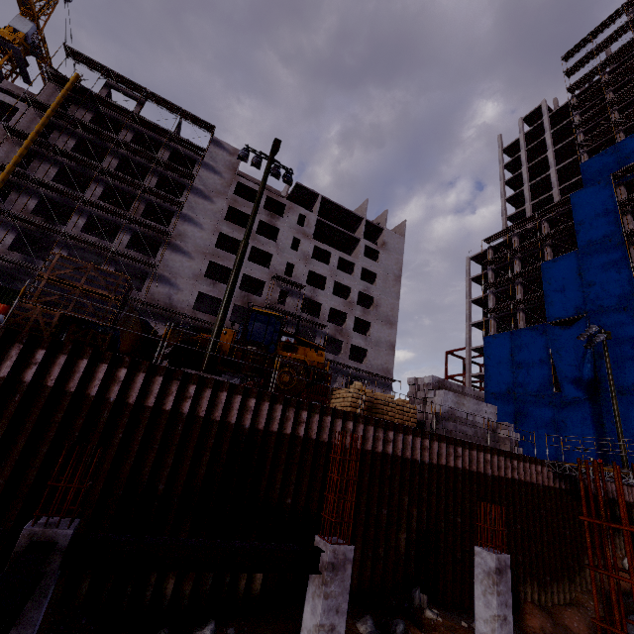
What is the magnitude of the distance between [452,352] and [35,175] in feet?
182

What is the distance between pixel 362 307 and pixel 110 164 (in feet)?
111

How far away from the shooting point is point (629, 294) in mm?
30375

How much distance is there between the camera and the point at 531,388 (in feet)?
116

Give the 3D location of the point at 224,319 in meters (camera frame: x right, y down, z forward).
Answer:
(-3.44, 0.09, 11.77)

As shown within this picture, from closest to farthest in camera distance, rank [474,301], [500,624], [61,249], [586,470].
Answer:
1. [586,470]
2. [500,624]
3. [61,249]
4. [474,301]

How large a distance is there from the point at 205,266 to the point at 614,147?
173ft

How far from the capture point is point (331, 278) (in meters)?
43.5

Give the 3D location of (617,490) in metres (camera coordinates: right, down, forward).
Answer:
(2.83, 1.63, 2.98)

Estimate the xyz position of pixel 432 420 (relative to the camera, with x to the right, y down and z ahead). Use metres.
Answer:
(5.85, 5.25, 16.06)

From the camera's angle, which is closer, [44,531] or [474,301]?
[44,531]

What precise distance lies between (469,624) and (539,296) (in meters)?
38.3

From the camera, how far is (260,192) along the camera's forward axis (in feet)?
45.8

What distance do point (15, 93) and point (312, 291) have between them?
39705 millimetres

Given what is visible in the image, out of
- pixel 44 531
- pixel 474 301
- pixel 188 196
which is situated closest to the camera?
pixel 44 531

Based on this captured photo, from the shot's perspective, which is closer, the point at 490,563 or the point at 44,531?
the point at 44,531

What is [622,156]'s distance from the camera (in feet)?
127

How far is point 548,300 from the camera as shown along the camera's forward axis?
37.0m

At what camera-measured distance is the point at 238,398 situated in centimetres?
1054

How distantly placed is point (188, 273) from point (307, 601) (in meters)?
33.2

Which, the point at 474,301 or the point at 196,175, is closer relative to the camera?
the point at 196,175

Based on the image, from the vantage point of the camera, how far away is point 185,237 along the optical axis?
35.6 meters

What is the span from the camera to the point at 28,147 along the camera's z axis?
28.6 m
